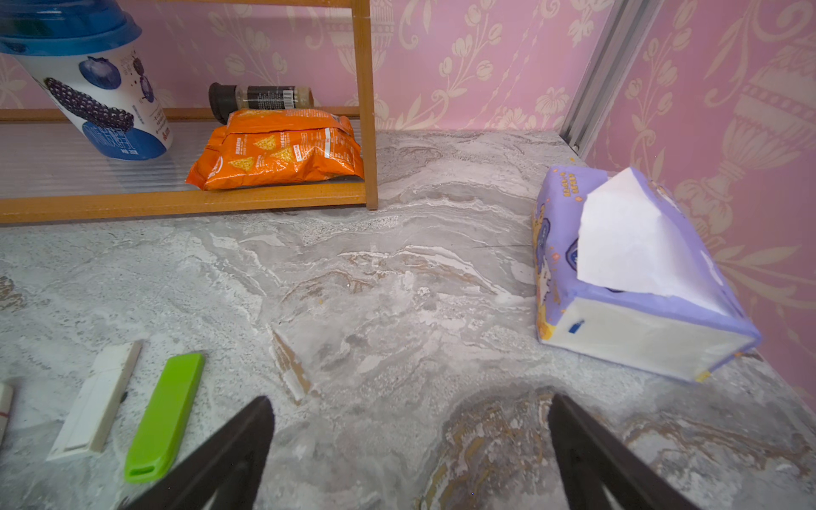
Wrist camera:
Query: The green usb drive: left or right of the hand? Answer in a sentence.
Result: The side of the gripper that the green usb drive is on is the left.
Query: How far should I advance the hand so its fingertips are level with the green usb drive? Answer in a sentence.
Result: The along-axis distance from the fingertips to the green usb drive works out to 27 millimetres.
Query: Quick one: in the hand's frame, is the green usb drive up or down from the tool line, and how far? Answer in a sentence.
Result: In the tool frame, the up-or-down offset from the tool line to the green usb drive is 54 millimetres down.
